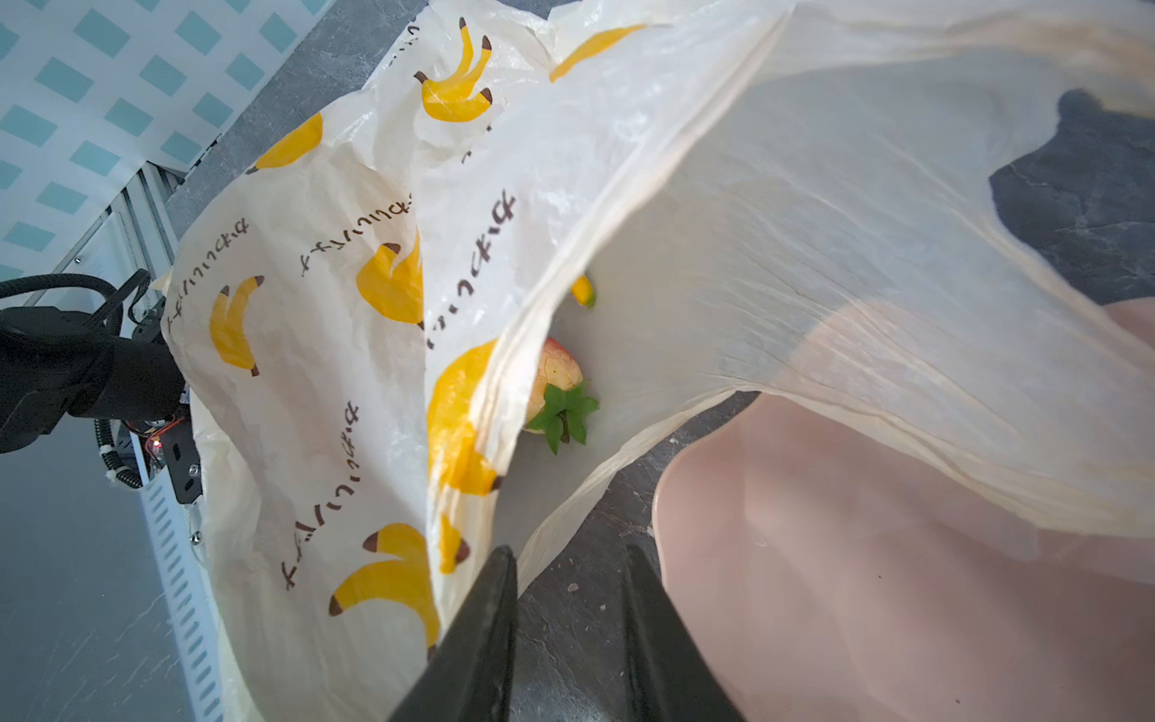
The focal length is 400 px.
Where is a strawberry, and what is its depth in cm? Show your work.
Location: (559, 402)
Edge pixels: (552, 450), (574, 360)
Span in pixels = √((574 - 552)² + (450 - 360)²) = 93 px
Physical span ≈ 5.0 cm
Distance = focal length · physical span / span in pixels = 400 · 5.0 / 93 = 21.5 cm
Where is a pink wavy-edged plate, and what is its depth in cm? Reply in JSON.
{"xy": [872, 597], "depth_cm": 18.5}
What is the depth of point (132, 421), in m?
0.344
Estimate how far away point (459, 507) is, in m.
0.097
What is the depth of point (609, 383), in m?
0.248
